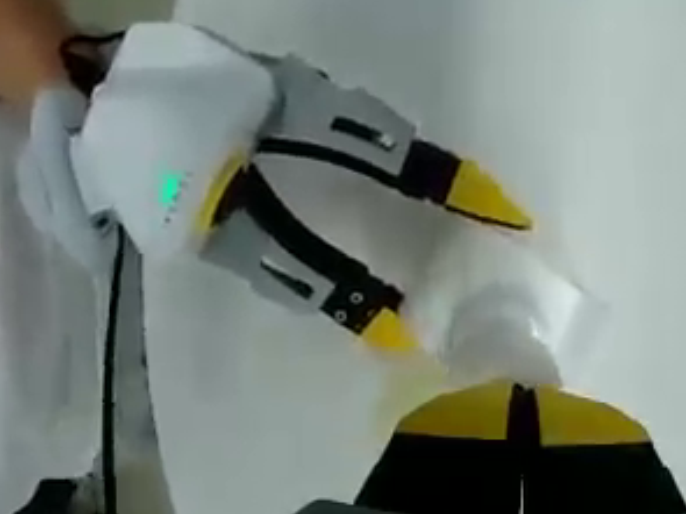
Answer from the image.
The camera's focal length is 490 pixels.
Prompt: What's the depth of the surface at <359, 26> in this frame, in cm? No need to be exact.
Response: 31 cm

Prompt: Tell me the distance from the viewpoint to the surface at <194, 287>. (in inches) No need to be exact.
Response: 15 in

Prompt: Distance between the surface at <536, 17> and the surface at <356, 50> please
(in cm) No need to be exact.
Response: 13 cm

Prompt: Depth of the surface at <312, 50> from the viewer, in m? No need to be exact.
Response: 0.32 m

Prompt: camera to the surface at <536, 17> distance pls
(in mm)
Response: 277 mm

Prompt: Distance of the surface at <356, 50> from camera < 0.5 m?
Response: yes

